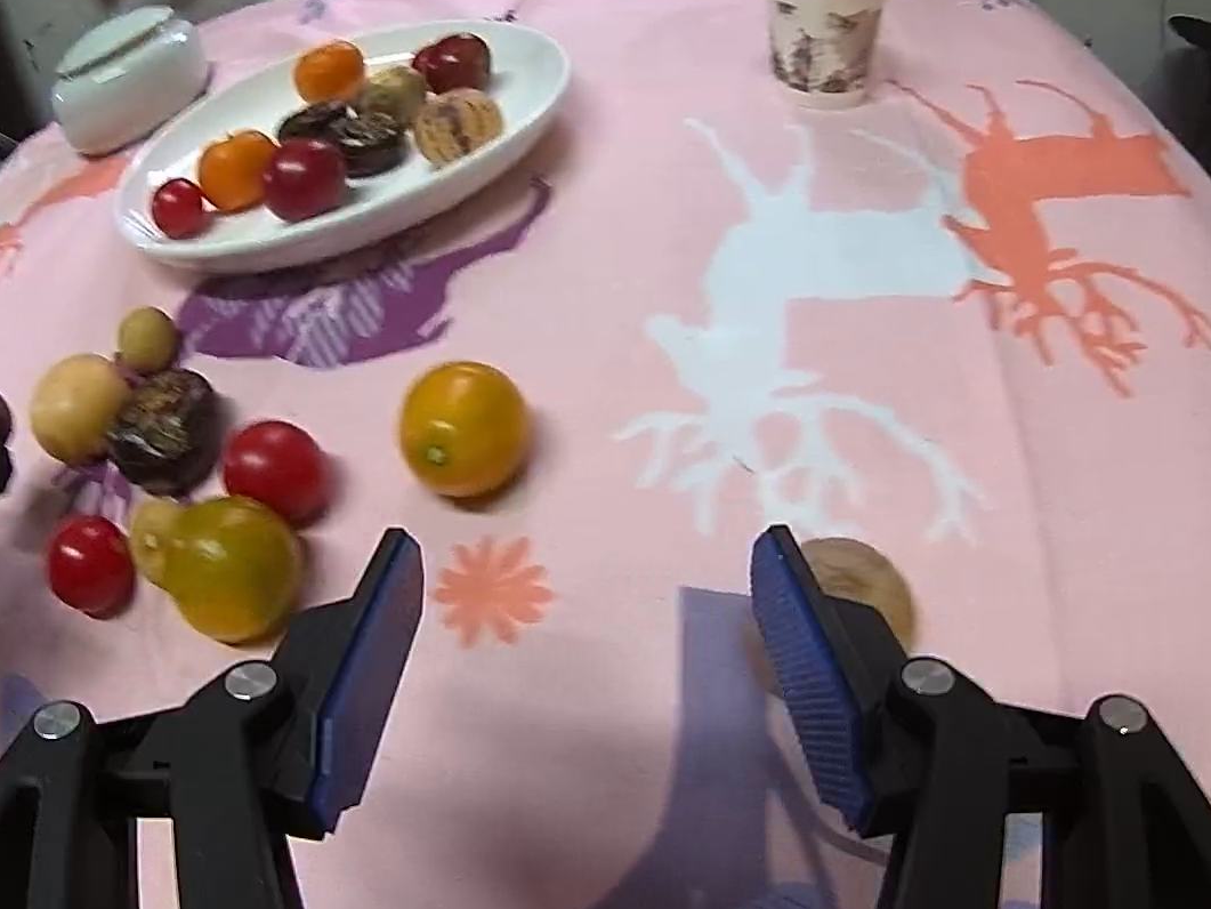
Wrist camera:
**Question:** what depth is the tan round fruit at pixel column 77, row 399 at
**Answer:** roughly 21.1 cm

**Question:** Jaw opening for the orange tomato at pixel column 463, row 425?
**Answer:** roughly 3.6 cm

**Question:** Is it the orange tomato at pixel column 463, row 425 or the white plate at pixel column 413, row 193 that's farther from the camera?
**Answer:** the white plate

